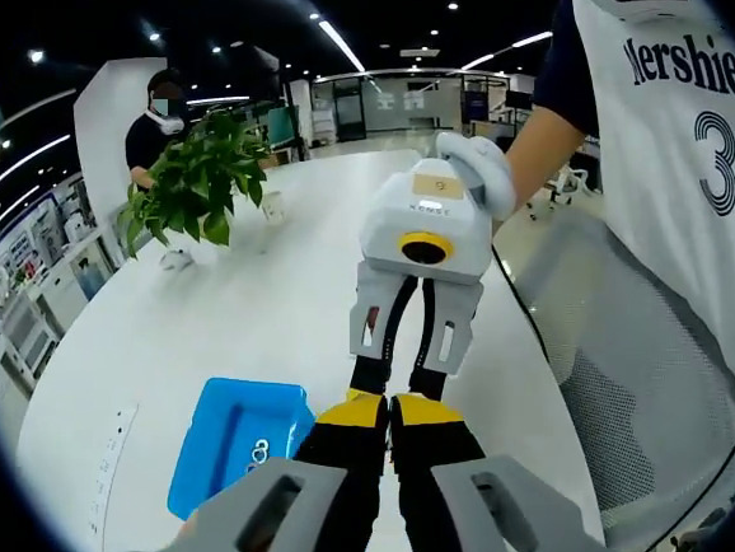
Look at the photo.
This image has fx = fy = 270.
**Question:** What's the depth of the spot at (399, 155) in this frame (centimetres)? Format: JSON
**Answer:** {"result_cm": 135.8}

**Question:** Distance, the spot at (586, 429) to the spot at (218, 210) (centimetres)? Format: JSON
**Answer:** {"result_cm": 68.7}

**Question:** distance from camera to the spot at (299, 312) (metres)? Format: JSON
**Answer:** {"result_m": 0.404}

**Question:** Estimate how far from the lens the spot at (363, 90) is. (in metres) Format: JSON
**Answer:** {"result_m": 5.177}

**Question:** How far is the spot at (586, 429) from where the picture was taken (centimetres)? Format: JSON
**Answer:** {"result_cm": 19.2}

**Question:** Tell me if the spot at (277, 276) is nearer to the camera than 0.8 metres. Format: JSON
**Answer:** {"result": true}

